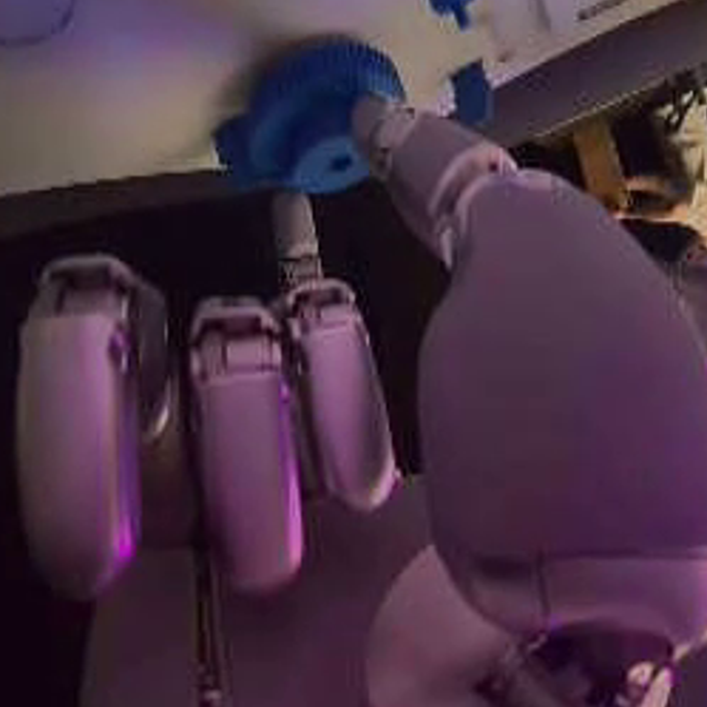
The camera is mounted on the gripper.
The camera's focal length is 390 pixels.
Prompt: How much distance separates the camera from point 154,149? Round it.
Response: 14 cm

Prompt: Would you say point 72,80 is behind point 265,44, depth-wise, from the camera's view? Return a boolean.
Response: false

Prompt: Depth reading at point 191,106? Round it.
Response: 12 cm

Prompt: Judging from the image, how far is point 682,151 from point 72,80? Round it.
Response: 197 cm

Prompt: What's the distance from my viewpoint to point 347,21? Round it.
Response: 10 cm

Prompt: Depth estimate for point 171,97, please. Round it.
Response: 11 cm

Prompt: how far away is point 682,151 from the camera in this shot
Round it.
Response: 117 cm

